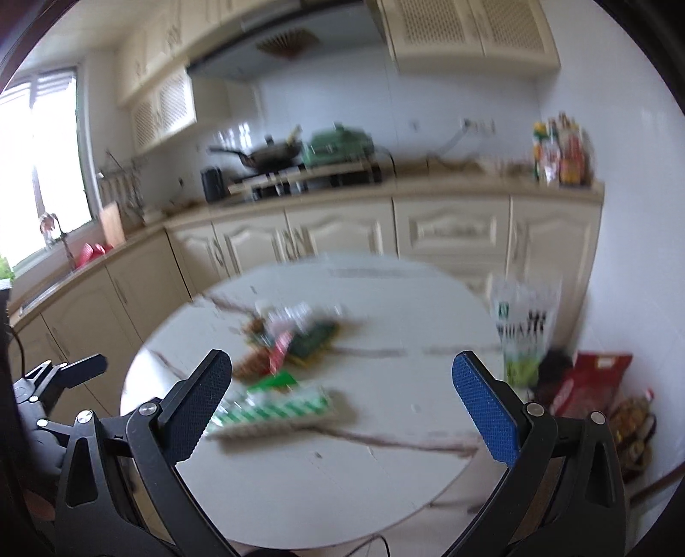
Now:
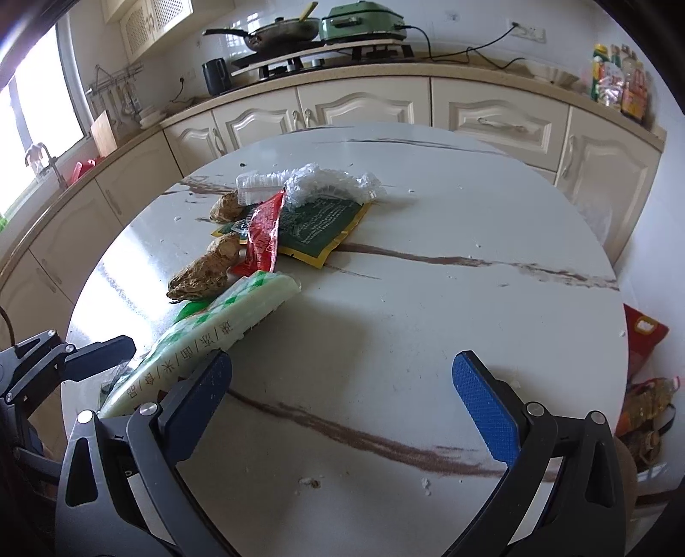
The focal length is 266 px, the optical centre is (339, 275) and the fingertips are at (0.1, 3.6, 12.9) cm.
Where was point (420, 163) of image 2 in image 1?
[376, 290]
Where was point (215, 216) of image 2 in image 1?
[245, 330]
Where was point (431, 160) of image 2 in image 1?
[383, 287]
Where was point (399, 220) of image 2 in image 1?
[360, 333]
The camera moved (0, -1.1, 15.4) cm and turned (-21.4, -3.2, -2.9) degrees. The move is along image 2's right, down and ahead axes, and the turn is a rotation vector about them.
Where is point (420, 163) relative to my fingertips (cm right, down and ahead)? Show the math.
Same point in image 1: (376, 290)
Lens distortion: too large to triangulate
Depth ~ 26.1 cm
Right of the camera ~ 8.8 cm
Down from the camera ~ -12.2 cm
Offset = (right, down, depth) - fingertips = (8.8, -12.2, 26.1) - (0.1, 3.6, 12.9) = (8.7, -15.8, 13.2) cm
Between the fingers? no
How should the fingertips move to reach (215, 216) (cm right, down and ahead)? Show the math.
Same point in image 1: (245, 330)
Lens distortion: too large to triangulate
Depth ~ 22.7 cm
Right of the camera ~ -11.7 cm
Down from the camera ~ -5.6 cm
Offset = (right, down, depth) - fingertips = (-11.7, -5.6, 22.7) - (0.1, 3.6, 12.9) = (-11.8, -9.2, 9.8) cm
Between the fingers? no
